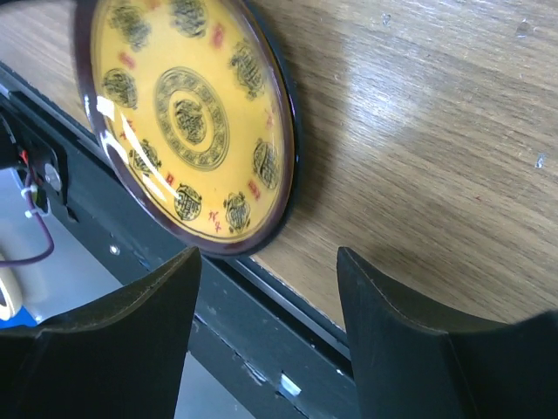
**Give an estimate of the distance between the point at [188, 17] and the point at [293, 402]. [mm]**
approx. 252 millimeters

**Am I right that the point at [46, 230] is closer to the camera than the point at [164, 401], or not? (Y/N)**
N

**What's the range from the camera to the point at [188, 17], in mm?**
approx. 156 millimeters

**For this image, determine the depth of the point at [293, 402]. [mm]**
approx. 248 millimeters

